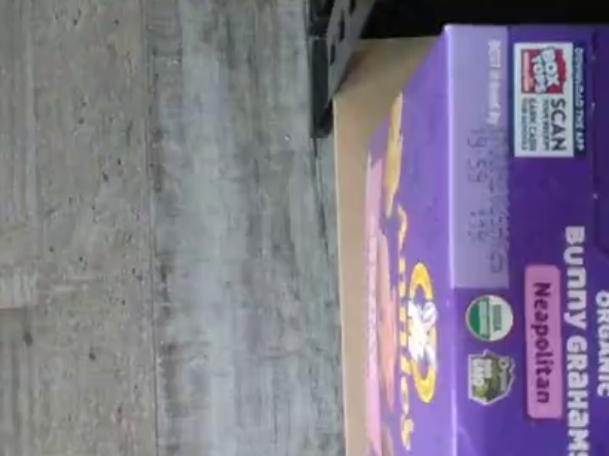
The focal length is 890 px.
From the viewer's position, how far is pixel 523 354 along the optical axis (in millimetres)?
189

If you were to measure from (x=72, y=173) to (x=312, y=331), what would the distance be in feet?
0.483

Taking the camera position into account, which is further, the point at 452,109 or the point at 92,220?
the point at 92,220

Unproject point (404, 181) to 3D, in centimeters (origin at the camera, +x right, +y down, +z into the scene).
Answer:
(2.8, -1.3, 24.6)

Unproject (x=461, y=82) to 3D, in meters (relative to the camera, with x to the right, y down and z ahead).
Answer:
(0.034, -0.031, 0.193)

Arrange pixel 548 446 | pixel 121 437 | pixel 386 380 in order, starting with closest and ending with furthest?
pixel 548 446 → pixel 386 380 → pixel 121 437

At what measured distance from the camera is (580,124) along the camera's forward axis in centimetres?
19.2

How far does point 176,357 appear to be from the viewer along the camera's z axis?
0.453 m

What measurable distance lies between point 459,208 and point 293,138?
280mm

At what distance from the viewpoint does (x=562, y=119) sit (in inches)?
7.55

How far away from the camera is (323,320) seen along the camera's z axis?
46.1cm

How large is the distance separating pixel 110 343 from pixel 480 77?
1.001ft

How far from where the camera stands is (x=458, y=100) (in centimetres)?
19.3

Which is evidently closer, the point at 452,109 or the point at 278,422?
the point at 452,109

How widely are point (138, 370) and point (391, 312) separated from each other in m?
0.217

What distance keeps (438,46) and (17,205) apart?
0.307 m

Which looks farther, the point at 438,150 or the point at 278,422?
the point at 278,422

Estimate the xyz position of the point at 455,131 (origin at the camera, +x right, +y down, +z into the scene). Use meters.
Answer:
(0.032, -0.021, 0.193)

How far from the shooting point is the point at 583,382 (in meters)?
0.189

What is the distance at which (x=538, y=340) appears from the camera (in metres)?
0.189

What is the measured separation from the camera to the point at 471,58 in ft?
0.634

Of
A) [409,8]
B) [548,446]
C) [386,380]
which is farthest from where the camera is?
[409,8]

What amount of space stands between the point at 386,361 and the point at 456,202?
10.0cm
